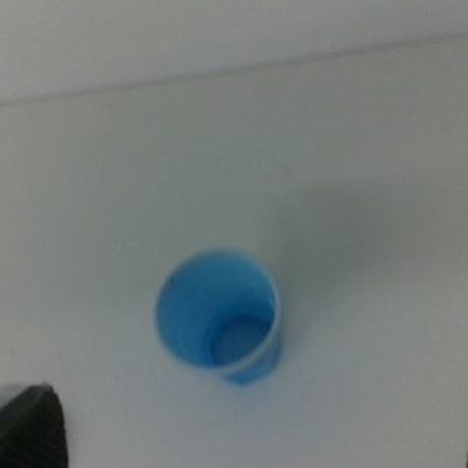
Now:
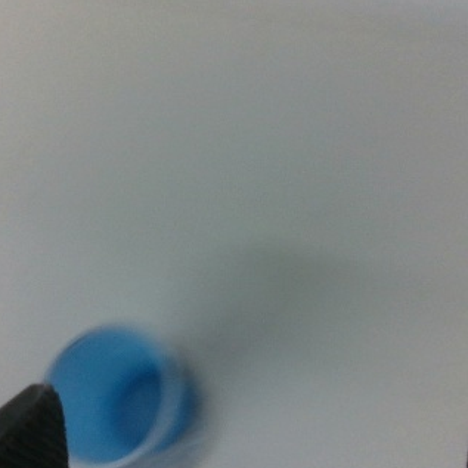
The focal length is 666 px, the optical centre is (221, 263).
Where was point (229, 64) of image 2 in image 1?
[22, 144]
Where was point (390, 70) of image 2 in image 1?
[152, 116]
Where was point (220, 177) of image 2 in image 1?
[30, 237]
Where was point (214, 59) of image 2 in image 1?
[9, 144]
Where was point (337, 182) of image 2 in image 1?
[127, 214]
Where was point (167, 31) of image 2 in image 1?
out of view
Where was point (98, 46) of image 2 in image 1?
out of view
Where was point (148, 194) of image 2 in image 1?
out of view
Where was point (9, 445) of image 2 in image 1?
on the gripper
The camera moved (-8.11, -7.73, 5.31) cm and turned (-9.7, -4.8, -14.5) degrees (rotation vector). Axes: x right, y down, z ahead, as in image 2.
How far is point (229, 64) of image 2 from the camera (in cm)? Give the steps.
In image 1: (22, 144)
Lens distortion: small
Without the rotation = (22, 144) rotated by (9.7, 4.8, 14.5) degrees = (124, -14)
Disparity in x = 124 - 229 = -105 px
Pixels from centre = 124 - 221 = -97 px
Depth = (focal length * move right - pixels from centre * move ahead) / disparity = (666 * (-8.11) - (-97) * 5.31) / (-105) = (-5401.26 - (-515.07)) / (-105) = -4886.19 / (-105) = 46.5 cm
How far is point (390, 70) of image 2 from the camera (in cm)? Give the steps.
In image 1: (152, 116)
Lens distortion: small
Without the rotation = (152, 116) rotated by (9.7, 4.8, 14.5) degrees = (261, -13)
Disparity in x = 261 - 390 = -129 px
Pixels from centre = 261 - 221 = 40 px
Depth = (focal length * move right - pixels from centre * move ahead) / disparity = (666 * (-8.11) - 40 * 5.31) / (-129) = (-5401.26 - 212.4) / (-129) = -5613.66 / (-129) = 43.5 cm
